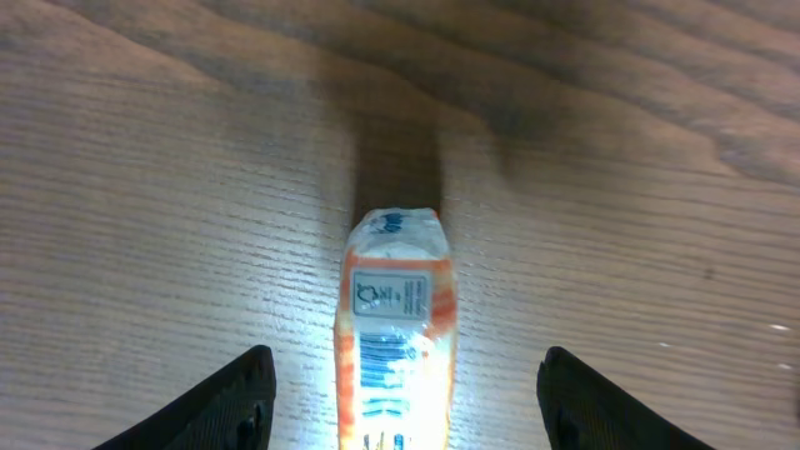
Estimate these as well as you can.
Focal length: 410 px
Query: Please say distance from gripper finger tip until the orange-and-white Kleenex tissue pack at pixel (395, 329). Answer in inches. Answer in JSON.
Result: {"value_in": 0.4}
